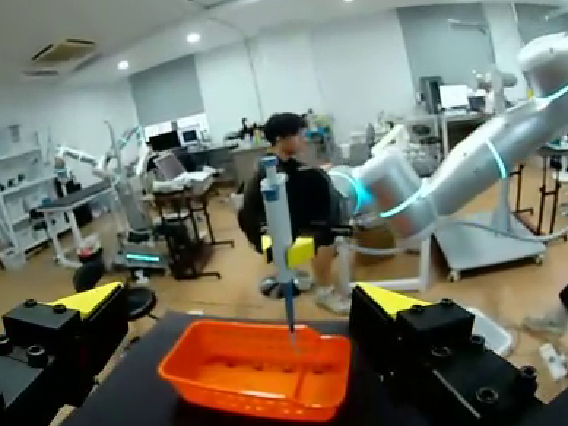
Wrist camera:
1. I need to know if the spot at <3, 270> is closer than 1.6 meters to the camera. Write 1 for yes and 0 for no.
0
2. Report the point-to-point distance between the spot at <181, 148> and the spot at <308, 8>. (in meters)
Roughly 3.17 meters.
3. Is the spot at <308, 8> less than 6 meters from the camera? Write 1 for yes and 0 for no.
1
4. Depth ordering question: the spot at <12, 88> in front of the spot at <181, 148> relative to the camera? Write 1 for yes and 0 for no.
1
5. Of the spot at <297, 177> and the spot at <384, 18>, is the latter farther from the camera? Write 1 for yes and 0 for no.
1
6. The spot at <297, 177> and the spot at <3, 270>: distance? (in meters)
Roughly 4.33 meters.
7. From this vantage point, how far off is the spot at <73, 78>? (in meters)
Roughly 3.83 meters.
